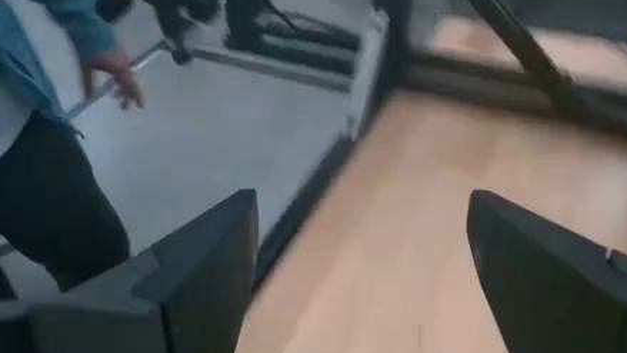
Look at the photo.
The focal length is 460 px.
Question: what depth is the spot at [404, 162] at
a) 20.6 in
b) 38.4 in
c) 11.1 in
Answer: a) 20.6 in

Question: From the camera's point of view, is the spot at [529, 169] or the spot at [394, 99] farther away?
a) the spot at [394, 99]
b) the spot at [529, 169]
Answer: a) the spot at [394, 99]

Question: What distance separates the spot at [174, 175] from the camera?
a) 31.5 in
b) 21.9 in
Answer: b) 21.9 in

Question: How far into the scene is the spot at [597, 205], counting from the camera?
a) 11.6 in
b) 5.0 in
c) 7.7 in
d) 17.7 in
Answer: d) 17.7 in

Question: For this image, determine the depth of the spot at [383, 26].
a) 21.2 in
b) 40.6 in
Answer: a) 21.2 in

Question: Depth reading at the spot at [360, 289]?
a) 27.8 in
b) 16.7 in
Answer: b) 16.7 in

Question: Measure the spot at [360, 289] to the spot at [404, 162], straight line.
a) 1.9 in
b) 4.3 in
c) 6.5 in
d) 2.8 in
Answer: c) 6.5 in

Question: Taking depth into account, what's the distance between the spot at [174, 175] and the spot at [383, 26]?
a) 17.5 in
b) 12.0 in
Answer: b) 12.0 in

